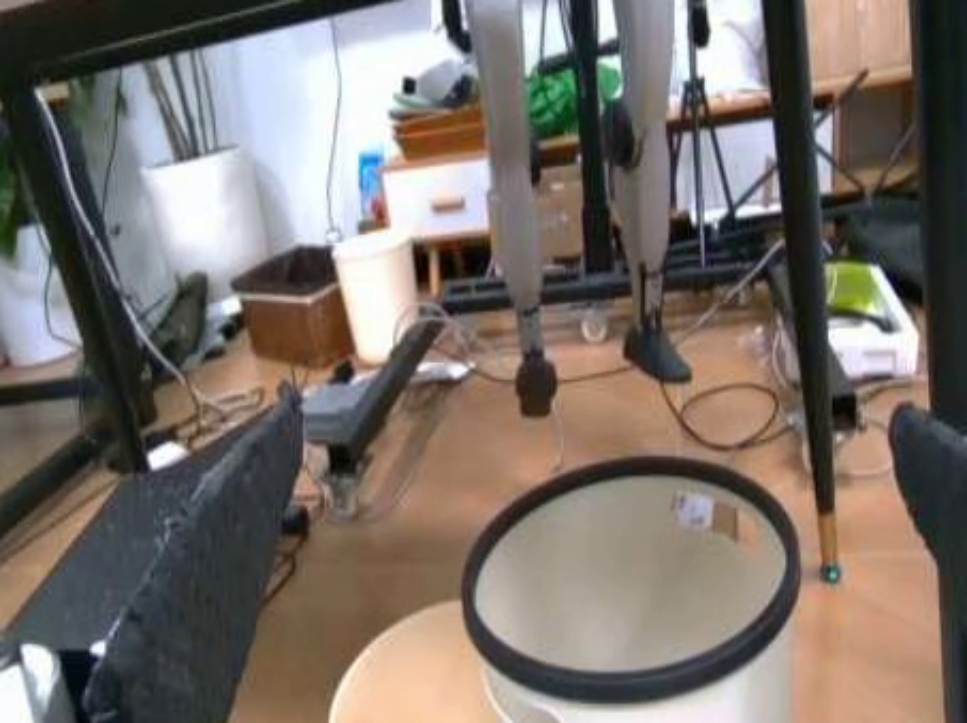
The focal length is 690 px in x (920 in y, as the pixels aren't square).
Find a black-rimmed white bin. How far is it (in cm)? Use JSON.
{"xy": [630, 591], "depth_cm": 58.5}
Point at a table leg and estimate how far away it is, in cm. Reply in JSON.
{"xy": [797, 105], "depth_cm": 82.9}
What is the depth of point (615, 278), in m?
1.932
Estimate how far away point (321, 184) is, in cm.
274.9
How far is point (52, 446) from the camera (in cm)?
207.0
